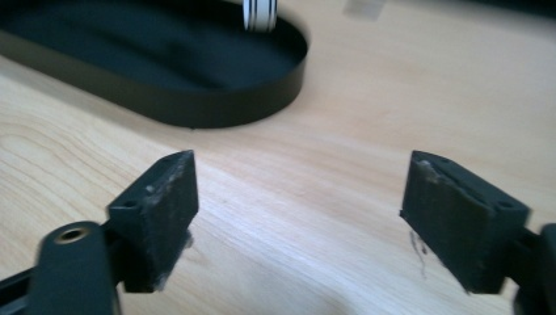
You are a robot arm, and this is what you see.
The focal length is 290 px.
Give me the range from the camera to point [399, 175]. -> About 17.3cm from the camera.
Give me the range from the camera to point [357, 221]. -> About 14.8cm from the camera.
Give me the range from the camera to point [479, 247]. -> About 6.6cm from the camera.
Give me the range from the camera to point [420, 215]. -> About 8.7cm from the camera.
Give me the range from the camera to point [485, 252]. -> About 6.5cm from the camera.
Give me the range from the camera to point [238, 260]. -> About 12.9cm from the camera.
